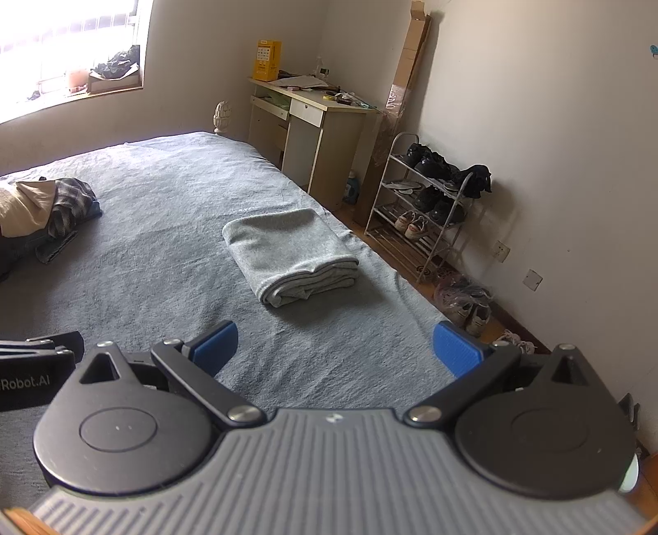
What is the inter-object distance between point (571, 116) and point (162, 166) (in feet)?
5.639

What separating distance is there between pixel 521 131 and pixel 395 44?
930 millimetres

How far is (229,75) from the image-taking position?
172.3cm

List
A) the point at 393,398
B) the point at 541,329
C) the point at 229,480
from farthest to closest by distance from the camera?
the point at 541,329
the point at 393,398
the point at 229,480

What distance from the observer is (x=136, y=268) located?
24.17 inches

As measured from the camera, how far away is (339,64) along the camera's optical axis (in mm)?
1816

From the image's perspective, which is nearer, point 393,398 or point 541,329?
point 393,398

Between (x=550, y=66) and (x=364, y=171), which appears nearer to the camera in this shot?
(x=550, y=66)

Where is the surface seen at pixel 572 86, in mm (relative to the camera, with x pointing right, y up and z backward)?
(1069, 826, -907)

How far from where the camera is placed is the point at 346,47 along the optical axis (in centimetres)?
172.9

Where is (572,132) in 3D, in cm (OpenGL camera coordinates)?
(106.8, 61.5, -99.5)

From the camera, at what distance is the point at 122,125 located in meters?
1.453

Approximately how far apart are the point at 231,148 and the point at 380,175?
2.861 ft

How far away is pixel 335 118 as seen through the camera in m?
1.496

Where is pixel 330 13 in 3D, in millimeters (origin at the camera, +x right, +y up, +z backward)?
(-45, 1883, -1711)

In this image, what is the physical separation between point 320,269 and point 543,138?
125.5cm

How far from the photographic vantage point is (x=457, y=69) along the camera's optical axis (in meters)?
1.284

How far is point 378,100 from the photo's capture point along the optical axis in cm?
170.6

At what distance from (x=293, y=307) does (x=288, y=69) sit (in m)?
2.048

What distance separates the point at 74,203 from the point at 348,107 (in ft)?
4.485

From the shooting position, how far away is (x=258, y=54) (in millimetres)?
1651

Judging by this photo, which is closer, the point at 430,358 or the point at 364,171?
the point at 430,358

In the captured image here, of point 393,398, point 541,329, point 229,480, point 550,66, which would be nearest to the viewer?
point 229,480
